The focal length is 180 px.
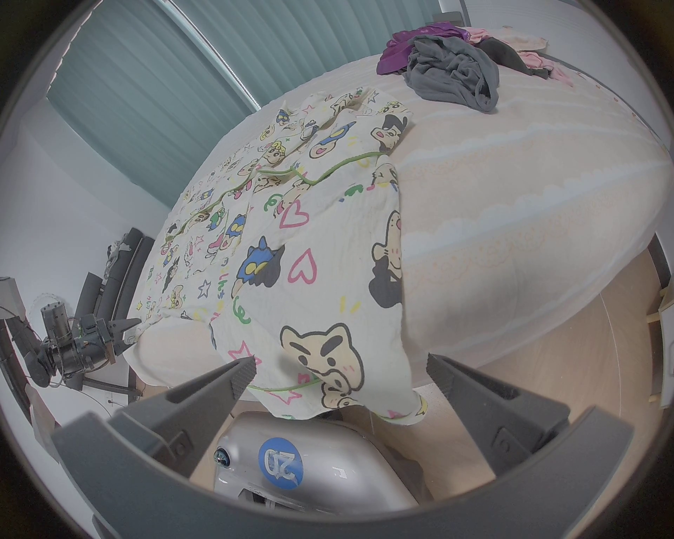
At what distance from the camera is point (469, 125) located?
127 millimetres

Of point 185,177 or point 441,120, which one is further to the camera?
point 185,177

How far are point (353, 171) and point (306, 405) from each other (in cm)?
17.2

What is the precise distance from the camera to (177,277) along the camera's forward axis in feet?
0.695

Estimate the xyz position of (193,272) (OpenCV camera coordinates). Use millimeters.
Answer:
(-177, 4, 188)

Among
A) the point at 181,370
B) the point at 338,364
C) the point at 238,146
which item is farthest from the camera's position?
the point at 238,146

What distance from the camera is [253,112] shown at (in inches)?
44.21

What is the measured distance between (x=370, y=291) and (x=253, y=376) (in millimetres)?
81

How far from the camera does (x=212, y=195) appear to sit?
31.2cm

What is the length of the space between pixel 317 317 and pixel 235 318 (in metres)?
0.074

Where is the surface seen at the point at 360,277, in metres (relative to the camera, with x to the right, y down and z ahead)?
(0.013, 0.004, 0.098)

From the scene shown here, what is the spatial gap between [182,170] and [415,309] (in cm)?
240.9

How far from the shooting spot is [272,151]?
0.234 meters

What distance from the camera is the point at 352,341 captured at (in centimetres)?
8.4

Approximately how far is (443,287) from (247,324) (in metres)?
0.130

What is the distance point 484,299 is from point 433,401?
0.436 metres

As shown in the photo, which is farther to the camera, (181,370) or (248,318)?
(181,370)

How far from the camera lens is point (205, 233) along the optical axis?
8.89 inches

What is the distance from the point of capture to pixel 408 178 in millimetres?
123

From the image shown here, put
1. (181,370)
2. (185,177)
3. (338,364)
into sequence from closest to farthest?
1. (338,364)
2. (181,370)
3. (185,177)

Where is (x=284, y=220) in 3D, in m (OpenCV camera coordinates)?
(-0.037, -0.035, 0.126)

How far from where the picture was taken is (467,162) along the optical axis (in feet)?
0.358

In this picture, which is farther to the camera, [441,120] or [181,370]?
[181,370]
